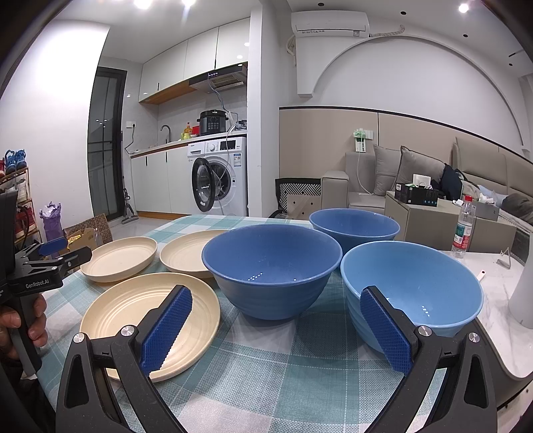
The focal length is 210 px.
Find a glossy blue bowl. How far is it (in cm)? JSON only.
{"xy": [270, 271], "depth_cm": 30.7}
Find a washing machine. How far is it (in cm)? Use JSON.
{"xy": [217, 163], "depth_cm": 169.7}
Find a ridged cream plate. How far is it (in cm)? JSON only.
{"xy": [125, 304], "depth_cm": 23.1}
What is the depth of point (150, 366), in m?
0.056
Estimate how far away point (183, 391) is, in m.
0.133
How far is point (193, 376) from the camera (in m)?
0.153
